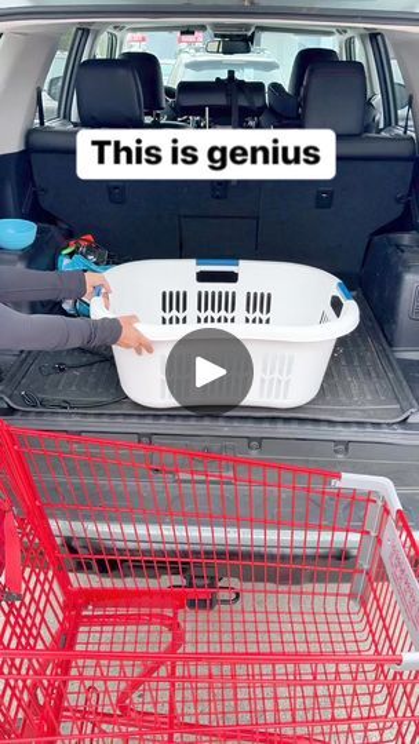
### What's the distance from my viewpoint to the white laundry basket near 234,306, in centimetres? Don't use digits.
two hundred sixty-one centimetres

### Depth to pixel 349,83, please. (in centimetres) Don't use digits.
two hundred fifty-nine centimetres

### Checking: how far is pixel 197,152 from my camera right now, in centimetres? Don't use digits.
two hundred sixteen centimetres

### I want to know how far pixel 17,408 is from the camera. (in centimetres) Don't use digits.
two hundred twenty-four centimetres

### Depth to pixel 155,558, please. (in centimetres) Don't use digits.
one hundred ninety-six centimetres

### Now find how far pixel 17,408 is from the white laundry basket near 234,306. (in centimetres) Don't use digits.
sixty-six centimetres

